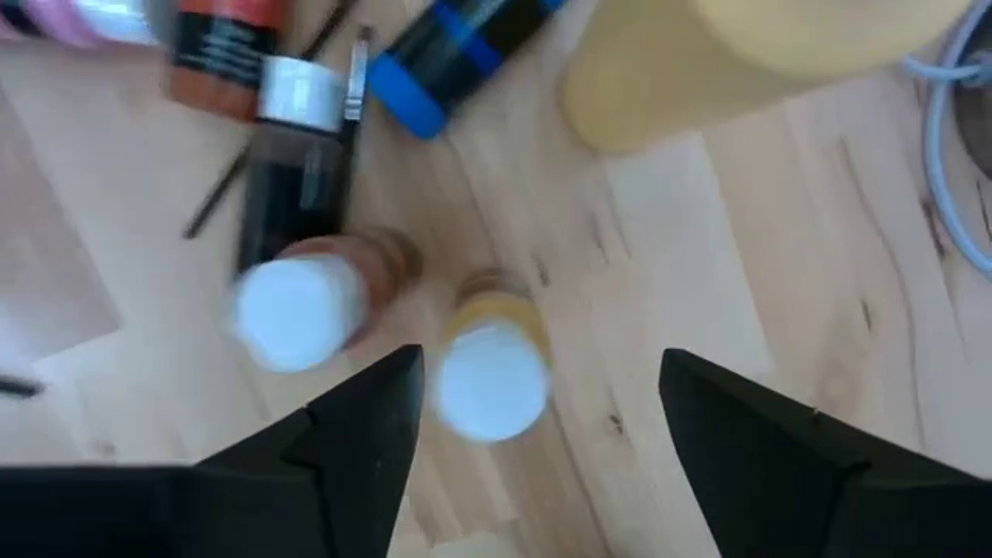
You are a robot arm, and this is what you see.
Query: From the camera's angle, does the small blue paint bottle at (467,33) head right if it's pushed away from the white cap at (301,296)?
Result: Yes.
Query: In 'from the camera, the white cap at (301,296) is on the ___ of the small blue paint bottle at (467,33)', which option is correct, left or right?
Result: Left.
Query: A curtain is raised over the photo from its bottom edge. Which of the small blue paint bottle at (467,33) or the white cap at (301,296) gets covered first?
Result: The white cap.
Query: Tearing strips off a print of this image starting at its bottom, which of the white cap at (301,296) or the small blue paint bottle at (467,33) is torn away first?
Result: The white cap.
